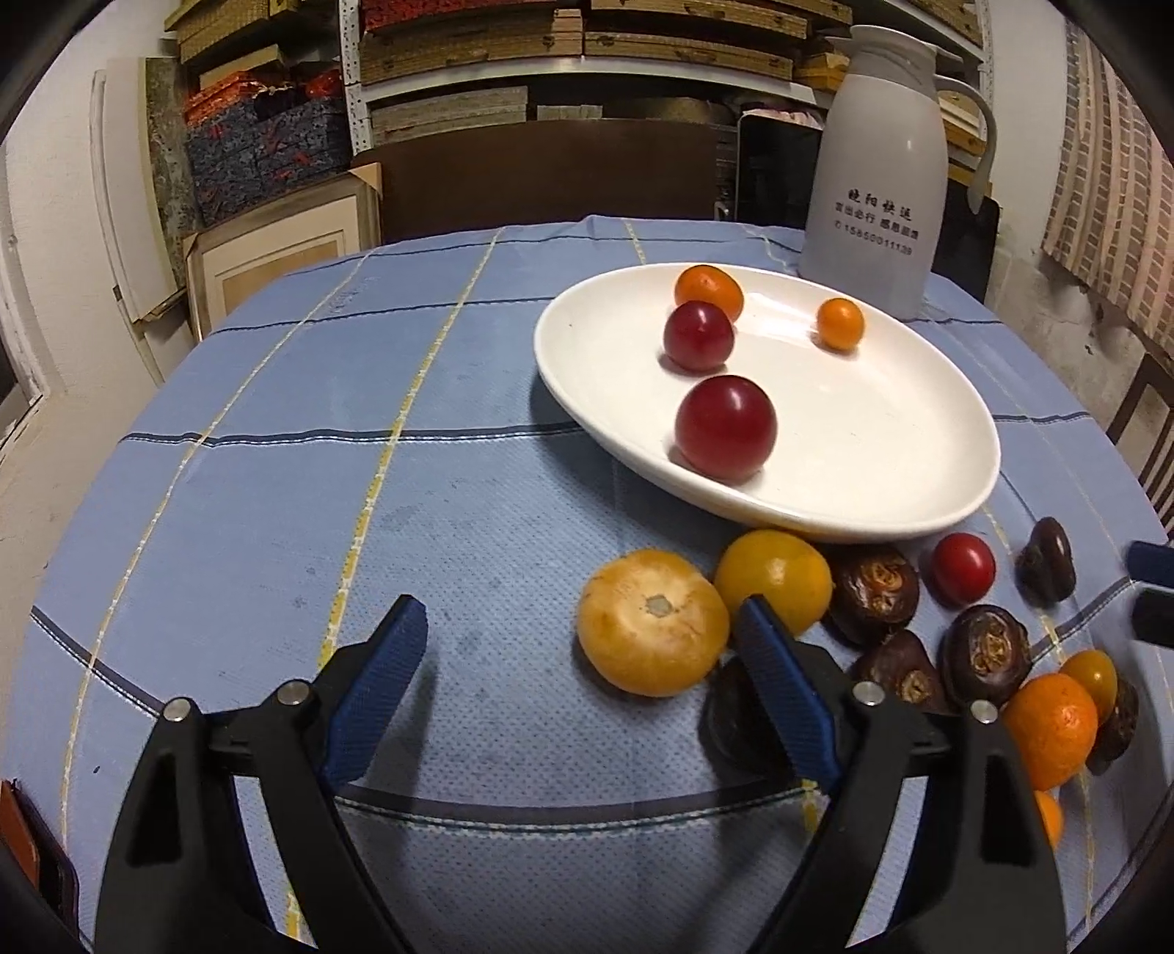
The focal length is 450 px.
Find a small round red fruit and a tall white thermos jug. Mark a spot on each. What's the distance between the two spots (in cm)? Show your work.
Small round red fruit: at (727, 425), depth ≈ 15.4 cm
Tall white thermos jug: at (878, 197), depth ≈ 26.4 cm
Offset across the image ≈ 30.3 cm
Depth offset = 26.4 - 15.4 = 11.0 cm
Straight-line distance = sqrt(offset across the image^2 + depth offset^2) = sqrt(30.3^2 + 11.0^2) = 32.2 cm
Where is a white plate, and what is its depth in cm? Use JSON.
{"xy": [886, 448], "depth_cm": 19.2}
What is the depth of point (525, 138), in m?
0.822
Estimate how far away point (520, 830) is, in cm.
9.8
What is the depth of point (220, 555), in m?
0.161
